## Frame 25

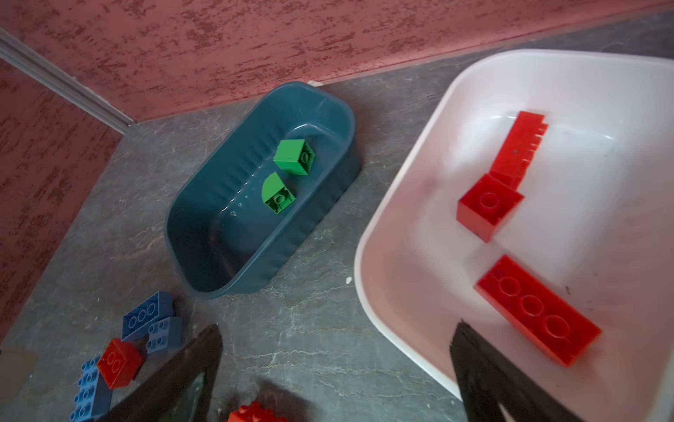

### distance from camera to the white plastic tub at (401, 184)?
19.6 centimeters

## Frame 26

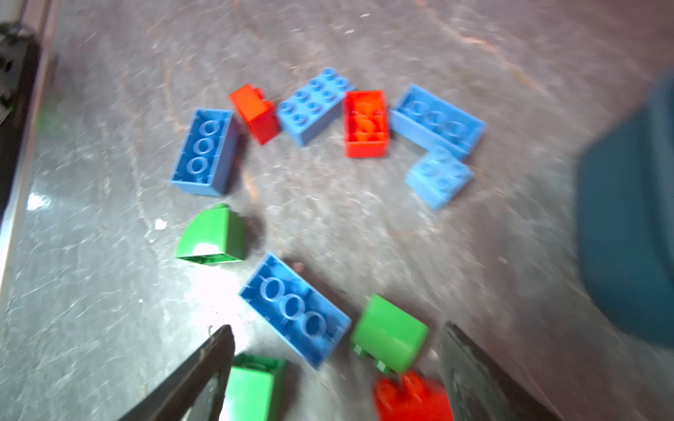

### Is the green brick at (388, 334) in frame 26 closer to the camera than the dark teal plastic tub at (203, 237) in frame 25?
yes

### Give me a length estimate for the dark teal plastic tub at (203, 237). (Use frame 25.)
24.2 centimeters

